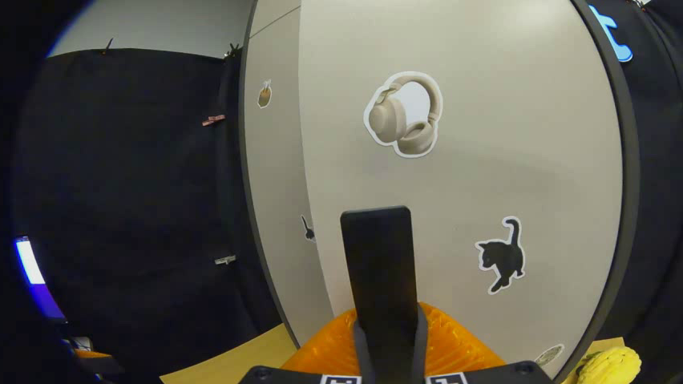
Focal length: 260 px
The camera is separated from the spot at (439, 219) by 5 in.
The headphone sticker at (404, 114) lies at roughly 5 in from the camera.
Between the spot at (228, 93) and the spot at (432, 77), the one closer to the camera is the spot at (432, 77).
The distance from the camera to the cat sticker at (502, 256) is 5 in.
